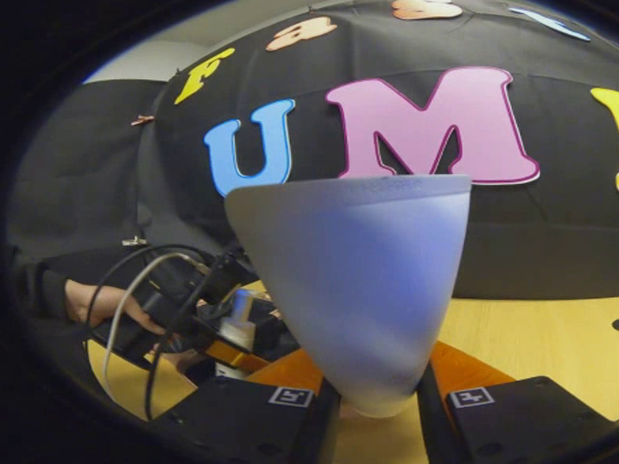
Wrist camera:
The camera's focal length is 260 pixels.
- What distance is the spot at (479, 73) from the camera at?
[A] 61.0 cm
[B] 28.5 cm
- [B]
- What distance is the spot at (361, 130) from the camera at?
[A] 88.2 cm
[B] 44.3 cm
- [B]
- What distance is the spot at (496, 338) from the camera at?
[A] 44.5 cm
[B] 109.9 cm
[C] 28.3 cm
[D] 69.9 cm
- [C]
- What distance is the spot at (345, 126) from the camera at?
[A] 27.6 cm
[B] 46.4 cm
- [B]
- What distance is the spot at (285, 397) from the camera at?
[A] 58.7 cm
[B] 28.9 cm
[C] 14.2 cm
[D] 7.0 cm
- [D]
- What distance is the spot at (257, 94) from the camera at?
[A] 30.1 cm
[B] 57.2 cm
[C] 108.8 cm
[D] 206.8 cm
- [B]
